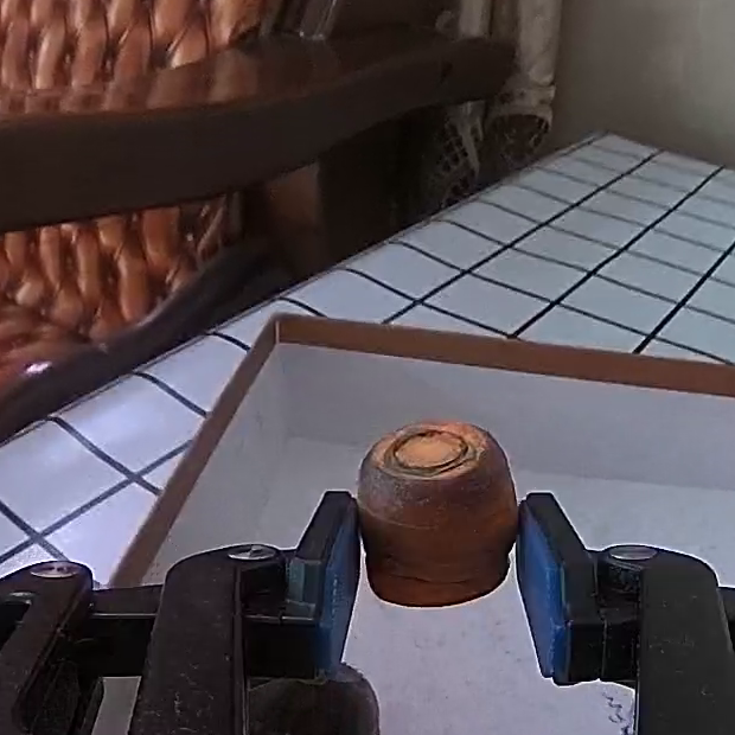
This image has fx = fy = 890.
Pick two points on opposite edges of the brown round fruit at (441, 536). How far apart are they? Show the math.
Actual size: about 3.0 cm
Endpoints: (425, 423), (451, 606)
Size in the image = sqrt((451 - 425)^2 + (606 - 423)^2) = 185 px
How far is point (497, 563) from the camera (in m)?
0.133
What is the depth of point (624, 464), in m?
0.271
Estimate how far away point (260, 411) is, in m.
0.250
